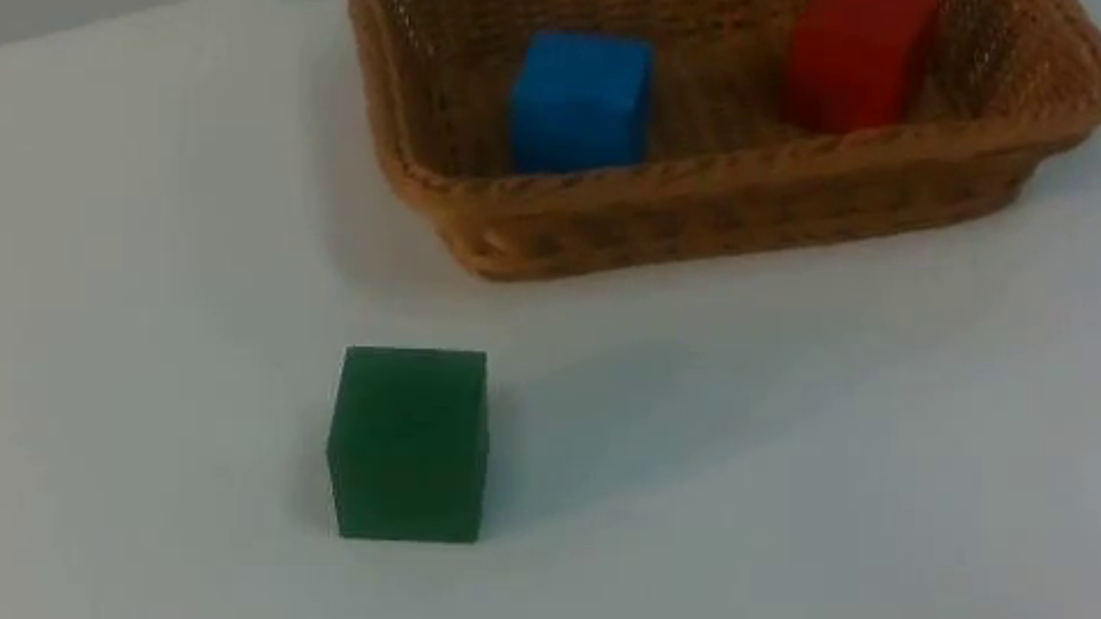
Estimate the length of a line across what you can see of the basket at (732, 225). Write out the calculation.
Real span ~ 29.4 cm
Edges: (369, 116), (1095, 25)
Apparent span = sqrt((1095 - 369)**2 + (116 - 25)**2) = 732 px
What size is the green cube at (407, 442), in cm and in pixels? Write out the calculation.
Real span ~ 6.7 cm
Edges: (403, 542), (411, 350)
Apparent span = sqrt((411 - 403)**2 + (542 - 350)**2) = 192 px
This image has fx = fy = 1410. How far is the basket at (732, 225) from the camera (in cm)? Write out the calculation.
Depth = focal length * real span / apparent span = 1410 * 29.4 / 732 = 56.6 cm
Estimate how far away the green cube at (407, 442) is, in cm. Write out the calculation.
Depth = focal length * real span / apparent span = 1410 * 6.7 / 192 = 49.2 cm
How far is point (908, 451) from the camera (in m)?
0.520
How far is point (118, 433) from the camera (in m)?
0.541
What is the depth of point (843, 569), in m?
0.487
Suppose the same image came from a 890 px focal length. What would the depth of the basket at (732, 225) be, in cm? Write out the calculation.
Depth = focal length * real span / apparent span = 890 * 29.4 / 732 = 35.7 cm
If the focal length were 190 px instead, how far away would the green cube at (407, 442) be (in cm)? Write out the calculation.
Depth = focal length * real span / apparent span = 190 * 6.7 / 192 = 6.6 cm
